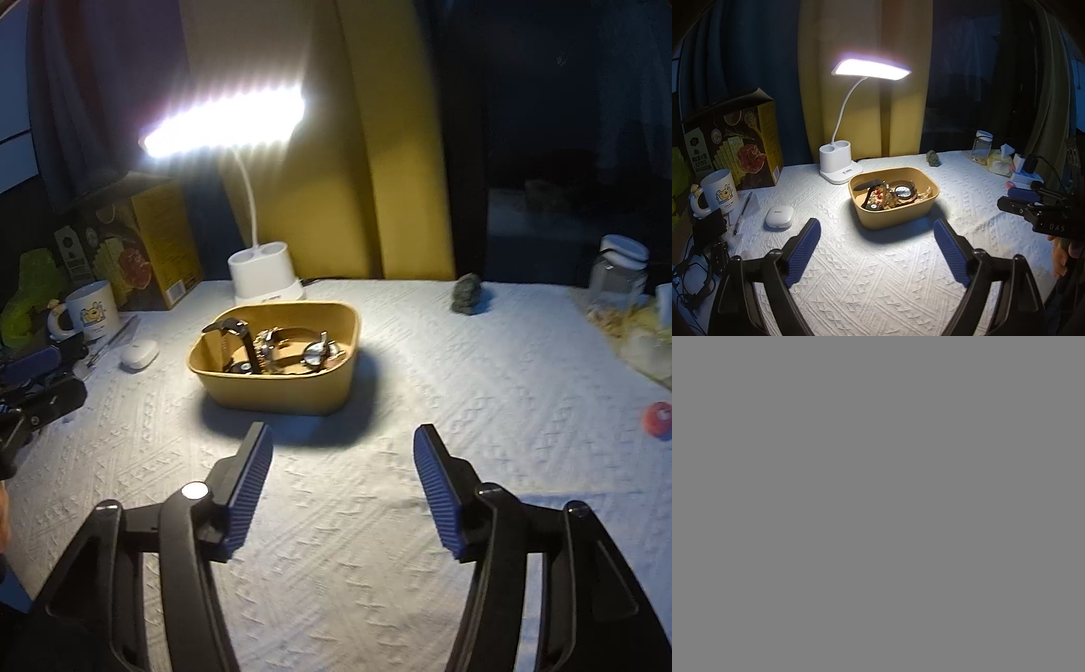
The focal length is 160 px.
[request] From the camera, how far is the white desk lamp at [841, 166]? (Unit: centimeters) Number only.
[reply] 41.9
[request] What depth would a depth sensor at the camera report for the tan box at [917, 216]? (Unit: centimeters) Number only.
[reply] 28.5
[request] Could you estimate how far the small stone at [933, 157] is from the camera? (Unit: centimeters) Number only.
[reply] 46.1
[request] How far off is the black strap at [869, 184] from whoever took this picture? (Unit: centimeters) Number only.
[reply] 26.8
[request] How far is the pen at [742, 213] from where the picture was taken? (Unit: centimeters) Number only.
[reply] 25.7
